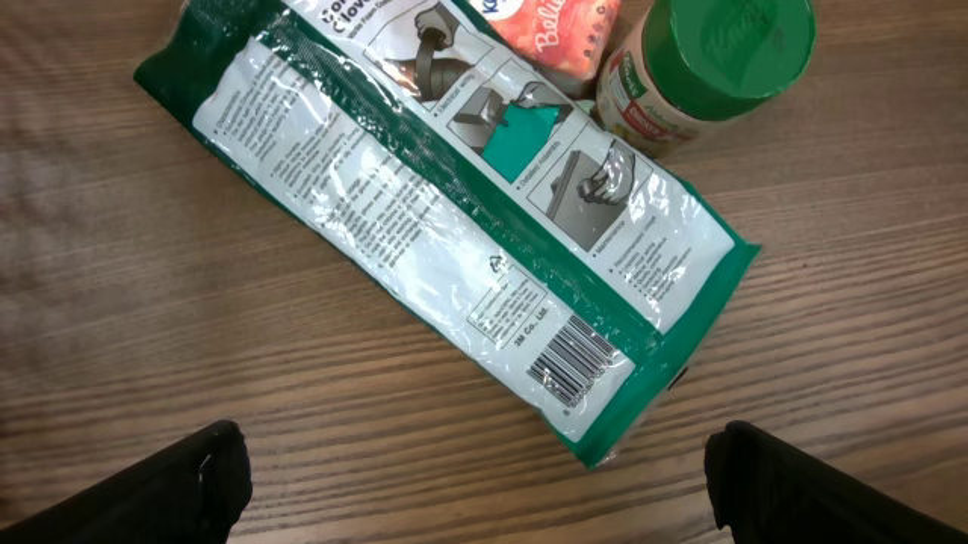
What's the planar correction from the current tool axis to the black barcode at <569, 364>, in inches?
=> right by 1.6 inches; down by 2.7 inches
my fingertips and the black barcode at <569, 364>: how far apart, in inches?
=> roughly 5.6 inches
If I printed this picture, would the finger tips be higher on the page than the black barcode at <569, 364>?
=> no
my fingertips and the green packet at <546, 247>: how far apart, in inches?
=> roughly 5.5 inches
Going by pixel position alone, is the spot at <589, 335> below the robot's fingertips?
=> no
